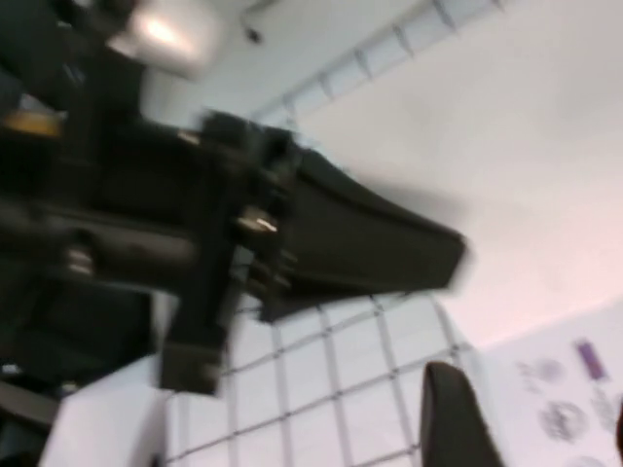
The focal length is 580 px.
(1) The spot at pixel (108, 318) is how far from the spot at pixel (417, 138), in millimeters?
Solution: approx. 301 millimetres
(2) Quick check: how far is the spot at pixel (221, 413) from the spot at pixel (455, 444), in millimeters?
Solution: approx. 362 millimetres
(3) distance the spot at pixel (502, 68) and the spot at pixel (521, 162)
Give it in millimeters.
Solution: approx. 90 millimetres
